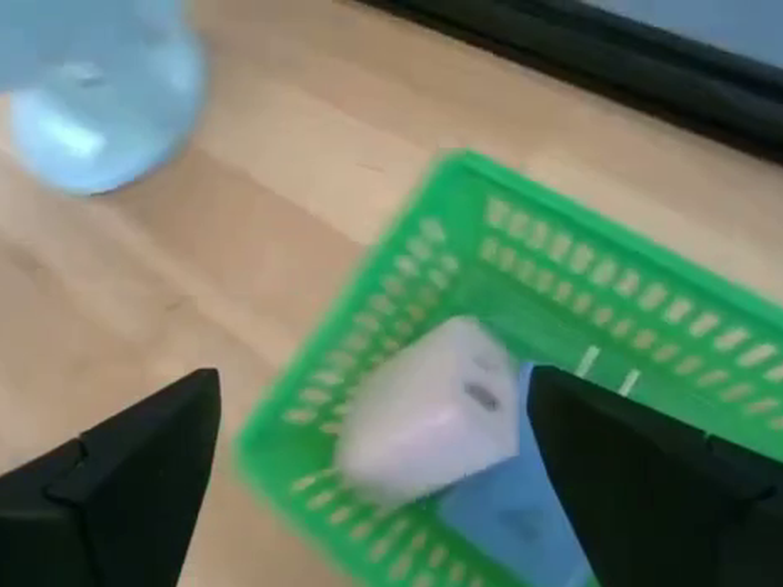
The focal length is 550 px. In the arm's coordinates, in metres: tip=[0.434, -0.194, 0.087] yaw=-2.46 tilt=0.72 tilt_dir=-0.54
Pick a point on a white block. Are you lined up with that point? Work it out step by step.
White block: pixel (441, 408)
Where the gripper would land if it went straight down: (413, 414)
Error right in the picture ≈ 0.008 m
Error up in the picture ≈ 0.002 m
Picture right, in the arm's axes = (cos(yaw), sin(yaw)) = (cos(-2.46), sin(-2.46)) = (-0.777, -0.630)
Picture up, in the arm's axes = (-sin(yaw), cos(yaw)) = (0.630, -0.777)
Move = error right × picture right + error up × picture up = 0.008 × (-0.777, -0.630) + 0.002 × (0.630, -0.777) = (-0.005, -0.007) m
Goal = tip + move = (0.434, -0.194) + (-0.005, -0.007) = (0.429, -0.201) m
Length of the move = √((-0.005)² + (-0.007)²) = 0.009 m
Lined up (within 0.02 m)? 0.009 < 0.02, so yes
